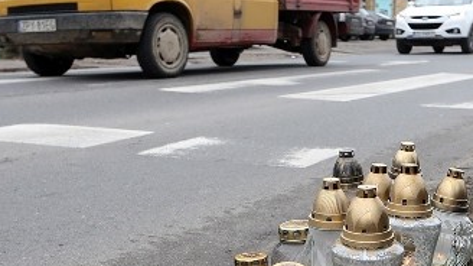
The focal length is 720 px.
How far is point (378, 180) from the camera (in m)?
2.232
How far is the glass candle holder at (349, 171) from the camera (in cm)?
222.7
